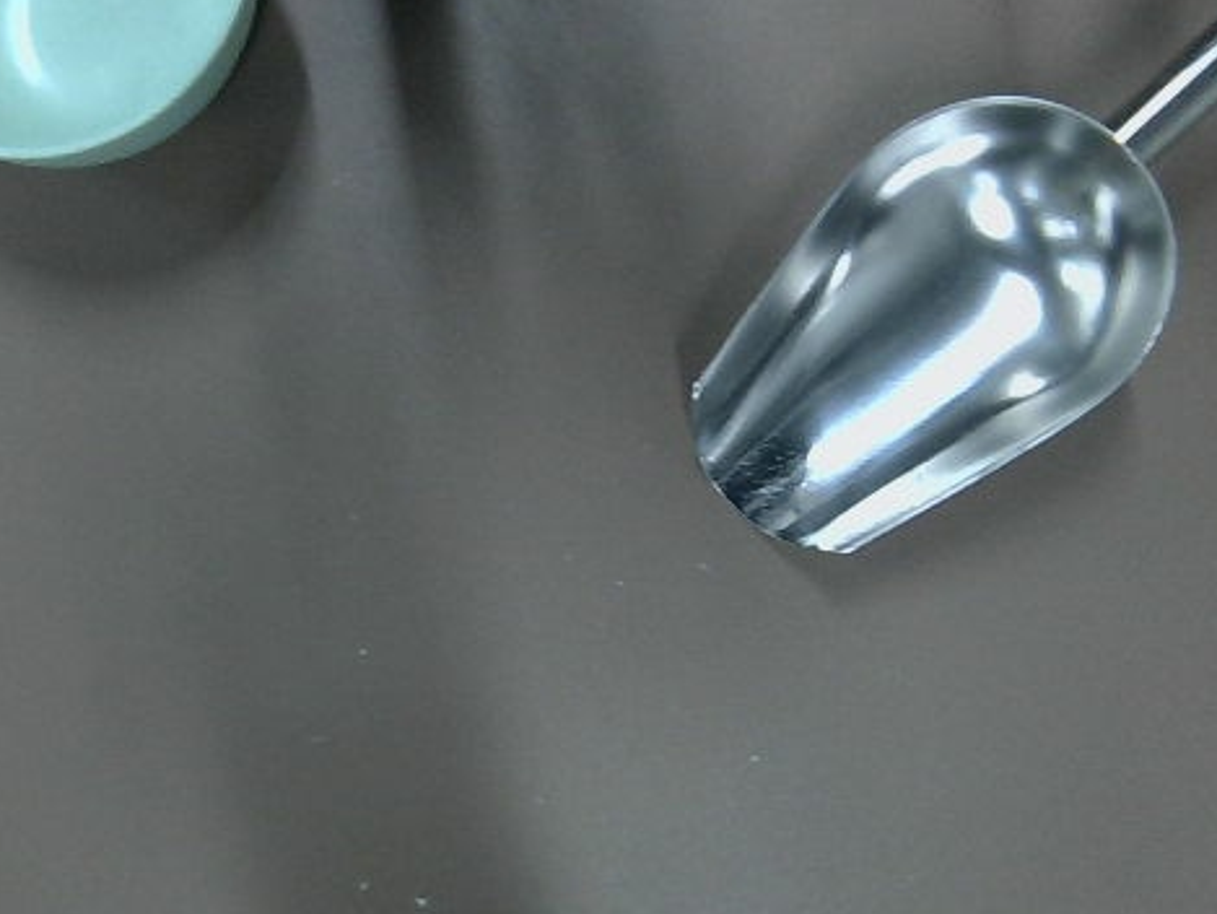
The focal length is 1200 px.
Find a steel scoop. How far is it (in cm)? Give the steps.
Position in the image: (979, 286)
Endpoints: (961, 106), (1125, 379)
Size in the image = sqrt((1125 - 961)**2 + (379 - 106)**2) = 318 px
Physical size ~ 9.1 cm
Distance from the camera = focal length * physical size / size in the image = 1200 * 9.1 / 318 = 34.3 cm
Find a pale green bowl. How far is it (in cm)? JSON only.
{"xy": [27, 27], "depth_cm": 39.8}
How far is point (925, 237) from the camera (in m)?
0.352
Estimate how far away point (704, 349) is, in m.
0.386
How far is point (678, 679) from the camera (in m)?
0.384
